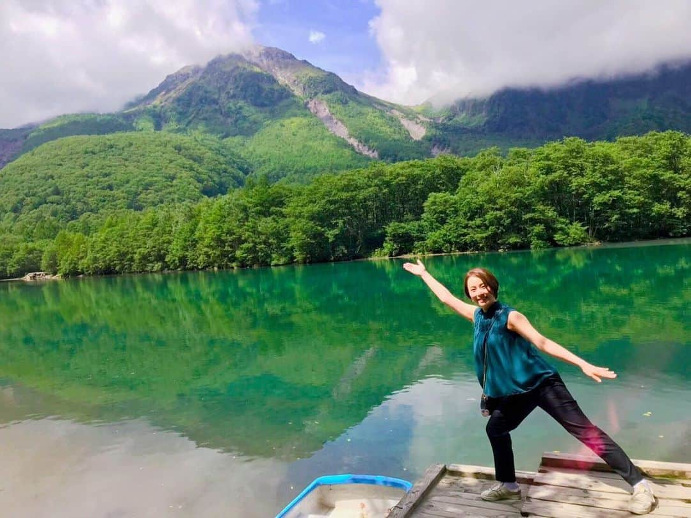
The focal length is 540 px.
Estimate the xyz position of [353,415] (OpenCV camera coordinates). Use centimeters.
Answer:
(15, 310, 1058)

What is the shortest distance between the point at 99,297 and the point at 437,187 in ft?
148

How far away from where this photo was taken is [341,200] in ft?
230

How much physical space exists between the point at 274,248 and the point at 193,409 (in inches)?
2432

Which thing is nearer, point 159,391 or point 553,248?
point 159,391

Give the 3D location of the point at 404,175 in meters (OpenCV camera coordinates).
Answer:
(7.87, -11.13, 71.63)

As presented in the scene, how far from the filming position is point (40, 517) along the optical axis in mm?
7591

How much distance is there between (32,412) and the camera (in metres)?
13.3

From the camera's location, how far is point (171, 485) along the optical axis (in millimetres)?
8116

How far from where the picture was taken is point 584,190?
61236 millimetres

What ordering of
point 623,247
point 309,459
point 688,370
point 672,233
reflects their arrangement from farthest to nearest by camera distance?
1. point 672,233
2. point 623,247
3. point 688,370
4. point 309,459

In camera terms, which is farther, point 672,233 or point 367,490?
point 672,233

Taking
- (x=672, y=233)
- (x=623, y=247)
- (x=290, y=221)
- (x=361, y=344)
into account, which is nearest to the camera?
(x=361, y=344)

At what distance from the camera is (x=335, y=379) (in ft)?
44.7

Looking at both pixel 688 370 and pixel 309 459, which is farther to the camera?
pixel 688 370

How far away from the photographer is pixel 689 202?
5812cm

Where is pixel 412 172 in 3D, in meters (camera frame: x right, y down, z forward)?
(8.91, -11.58, 71.76)

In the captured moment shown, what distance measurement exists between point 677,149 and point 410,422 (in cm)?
6494

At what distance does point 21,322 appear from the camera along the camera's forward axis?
109 ft

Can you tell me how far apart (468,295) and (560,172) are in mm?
62451

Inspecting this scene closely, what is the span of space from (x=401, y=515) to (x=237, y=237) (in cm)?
7295

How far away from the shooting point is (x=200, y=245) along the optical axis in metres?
78.5

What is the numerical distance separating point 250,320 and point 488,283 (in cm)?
2200
